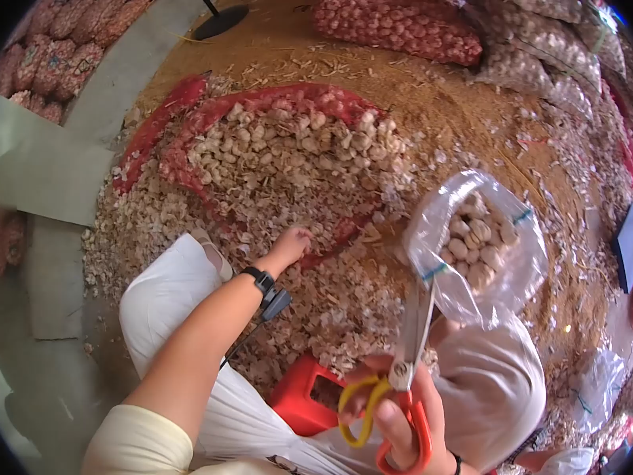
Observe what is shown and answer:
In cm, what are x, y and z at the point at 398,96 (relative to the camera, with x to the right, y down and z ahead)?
(30.2, -52.7, 76.4)

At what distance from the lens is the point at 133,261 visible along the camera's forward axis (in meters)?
0.858

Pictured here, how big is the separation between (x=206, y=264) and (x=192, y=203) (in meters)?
0.401

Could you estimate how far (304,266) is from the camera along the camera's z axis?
73.5 cm

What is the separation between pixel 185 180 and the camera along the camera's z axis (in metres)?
0.761

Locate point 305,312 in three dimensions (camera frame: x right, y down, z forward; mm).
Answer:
(-34, 228, 722)

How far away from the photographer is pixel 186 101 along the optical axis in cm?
87.1

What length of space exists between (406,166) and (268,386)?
81.3 centimetres

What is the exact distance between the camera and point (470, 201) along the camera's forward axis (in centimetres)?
45.1

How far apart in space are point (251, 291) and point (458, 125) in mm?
850

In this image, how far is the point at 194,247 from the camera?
1.871 feet

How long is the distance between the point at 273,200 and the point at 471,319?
645 millimetres

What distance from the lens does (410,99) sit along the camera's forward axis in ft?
2.451

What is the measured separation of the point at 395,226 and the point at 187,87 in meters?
1.119

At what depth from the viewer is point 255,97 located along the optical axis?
0.706m

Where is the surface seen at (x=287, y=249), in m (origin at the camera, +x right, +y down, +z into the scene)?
(-0.055, 0.024, 0.472)

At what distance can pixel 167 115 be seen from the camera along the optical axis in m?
0.925

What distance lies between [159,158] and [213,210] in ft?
1.507
